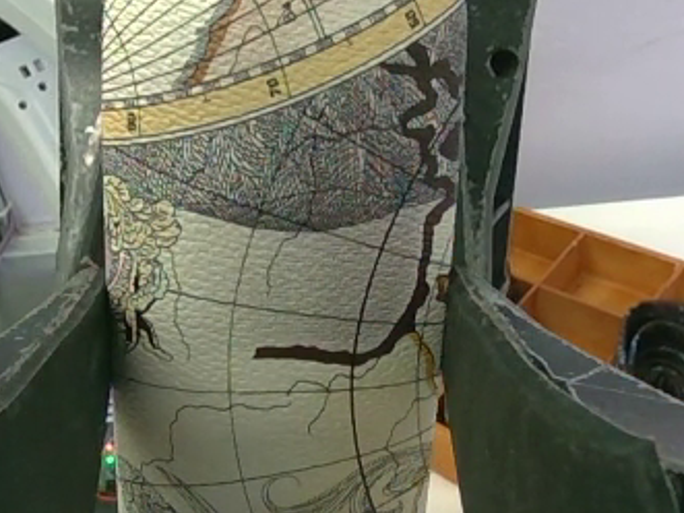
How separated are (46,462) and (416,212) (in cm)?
6.6

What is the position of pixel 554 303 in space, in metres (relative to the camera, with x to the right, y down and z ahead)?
(0.173, 0.037, 0.675)

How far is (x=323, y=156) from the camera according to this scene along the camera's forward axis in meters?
0.122

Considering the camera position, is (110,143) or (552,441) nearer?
(552,441)

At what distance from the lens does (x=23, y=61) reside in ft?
1.619

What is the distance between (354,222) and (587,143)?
2.566 ft

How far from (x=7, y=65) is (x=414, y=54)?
1.445 feet

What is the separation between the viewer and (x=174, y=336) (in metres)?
0.130

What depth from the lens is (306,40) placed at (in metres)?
0.118

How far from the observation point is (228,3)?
0.115 m

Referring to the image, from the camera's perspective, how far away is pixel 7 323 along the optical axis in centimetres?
78.8

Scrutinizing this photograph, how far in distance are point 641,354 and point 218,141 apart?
0.542 meters

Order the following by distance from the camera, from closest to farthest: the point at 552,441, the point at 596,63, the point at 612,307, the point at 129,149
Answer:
the point at 552,441 → the point at 129,149 → the point at 612,307 → the point at 596,63

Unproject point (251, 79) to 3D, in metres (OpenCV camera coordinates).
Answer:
(-0.014, -0.026, 0.118)

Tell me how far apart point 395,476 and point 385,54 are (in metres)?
0.075

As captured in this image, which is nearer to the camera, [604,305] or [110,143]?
[110,143]

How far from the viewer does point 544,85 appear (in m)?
0.816

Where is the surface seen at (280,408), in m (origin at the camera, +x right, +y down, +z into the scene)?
(-0.010, 0.025, 0.135)

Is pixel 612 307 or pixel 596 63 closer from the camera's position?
pixel 612 307

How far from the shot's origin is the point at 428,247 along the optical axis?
13.3 centimetres

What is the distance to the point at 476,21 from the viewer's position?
194 millimetres

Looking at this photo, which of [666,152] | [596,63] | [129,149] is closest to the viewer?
[129,149]

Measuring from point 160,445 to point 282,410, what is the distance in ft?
0.075
